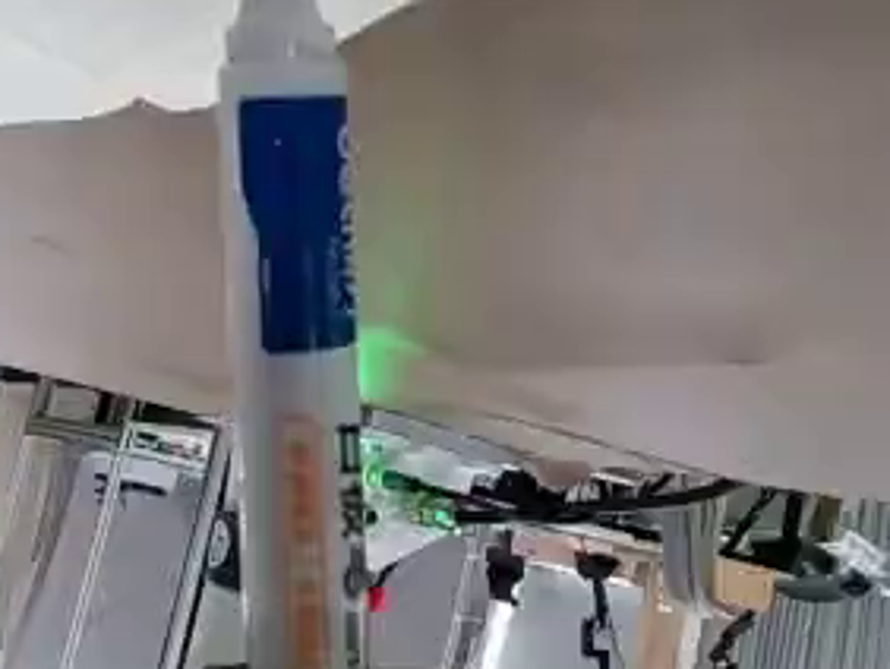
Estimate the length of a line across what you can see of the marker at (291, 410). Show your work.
Actual span ≈ 1.3 cm
Edges: (237, 412), (357, 408)
Apparent span = √((357 − 237)² + (412 − 408)²) = 120 px
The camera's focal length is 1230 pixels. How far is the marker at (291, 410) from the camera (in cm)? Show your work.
Distance from the camera = focal length × actual span ÷ apparent span = 1230 × 1.3 ÷ 120 = 13.3 cm
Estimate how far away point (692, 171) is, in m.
0.237
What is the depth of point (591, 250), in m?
0.312
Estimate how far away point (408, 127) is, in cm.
25.2
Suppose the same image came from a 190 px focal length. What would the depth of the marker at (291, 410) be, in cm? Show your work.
Distance from the camera = focal length × actual span ÷ apparent span = 190 × 1.3 ÷ 120 = 2.1 cm
